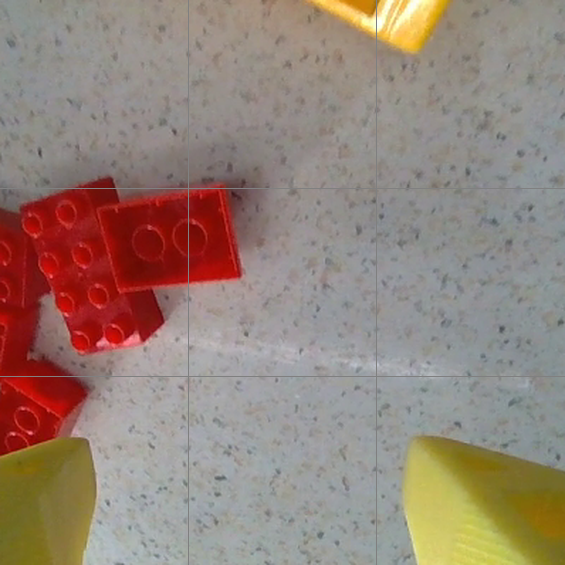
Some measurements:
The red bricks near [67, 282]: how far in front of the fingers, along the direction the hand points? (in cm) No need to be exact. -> 12 centimeters.
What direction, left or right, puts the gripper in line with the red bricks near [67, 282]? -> Left.
